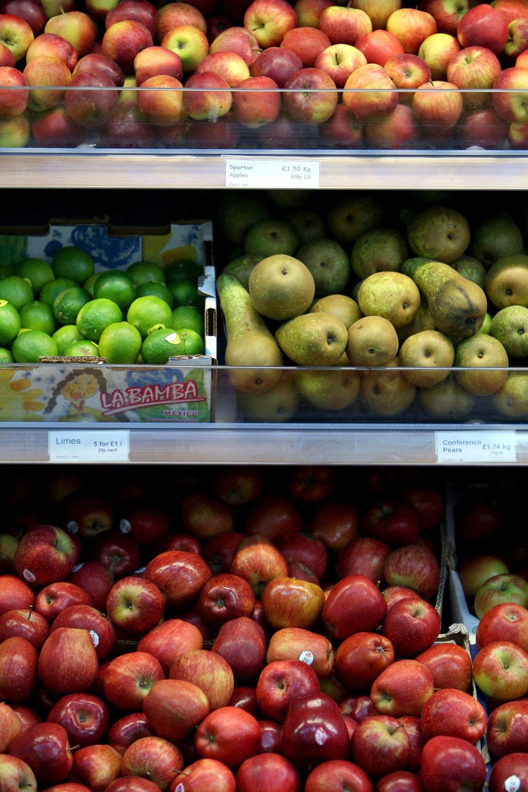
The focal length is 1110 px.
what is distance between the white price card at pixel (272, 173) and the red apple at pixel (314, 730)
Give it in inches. About 23.8 in
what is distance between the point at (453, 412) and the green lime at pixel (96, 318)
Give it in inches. About 17.4 in
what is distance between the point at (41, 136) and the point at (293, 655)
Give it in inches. About 25.8 in
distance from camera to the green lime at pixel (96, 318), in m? About 1.352 m
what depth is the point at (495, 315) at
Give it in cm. About 135.8 cm
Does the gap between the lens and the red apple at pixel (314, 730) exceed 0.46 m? Yep
